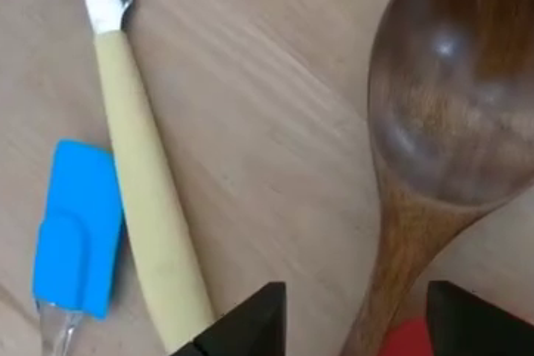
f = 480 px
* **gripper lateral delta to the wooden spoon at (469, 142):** Right by 1.2 in
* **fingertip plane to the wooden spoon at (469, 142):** 1.0 in
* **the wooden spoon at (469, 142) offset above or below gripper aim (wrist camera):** Up by 1.2 in
